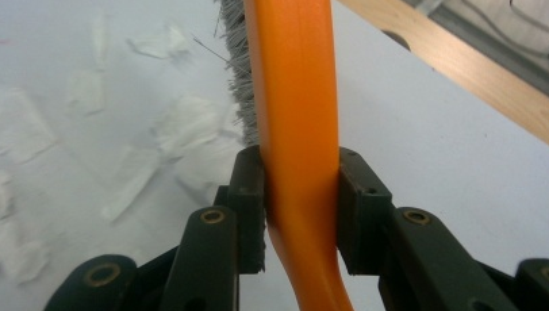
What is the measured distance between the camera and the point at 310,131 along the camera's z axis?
0.275 feet

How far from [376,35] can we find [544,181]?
8.34 inches

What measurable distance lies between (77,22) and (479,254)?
39.0cm

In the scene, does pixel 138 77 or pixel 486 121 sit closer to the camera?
pixel 138 77

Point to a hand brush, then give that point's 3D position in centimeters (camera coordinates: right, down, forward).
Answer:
[295, 93], at (0.6, -1.7, 8.2)

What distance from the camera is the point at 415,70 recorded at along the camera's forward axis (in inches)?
11.90

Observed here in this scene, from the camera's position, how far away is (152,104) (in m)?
0.235

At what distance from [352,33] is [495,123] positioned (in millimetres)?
170

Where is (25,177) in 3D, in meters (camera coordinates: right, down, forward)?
(-0.170, 0.015, 0.196)

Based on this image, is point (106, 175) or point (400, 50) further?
point (400, 50)

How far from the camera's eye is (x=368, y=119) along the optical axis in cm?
26.7

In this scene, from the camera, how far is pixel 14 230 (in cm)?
18.1

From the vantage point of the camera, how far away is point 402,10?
373mm

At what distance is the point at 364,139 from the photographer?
0.842ft

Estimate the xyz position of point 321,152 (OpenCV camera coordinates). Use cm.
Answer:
(1.3, -0.1, 8.5)

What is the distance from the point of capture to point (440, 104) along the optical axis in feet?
0.951

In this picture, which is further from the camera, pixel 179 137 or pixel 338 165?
pixel 179 137

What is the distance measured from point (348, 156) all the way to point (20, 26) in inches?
11.86

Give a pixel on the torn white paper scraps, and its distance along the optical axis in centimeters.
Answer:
[187,134], 22.4 centimeters
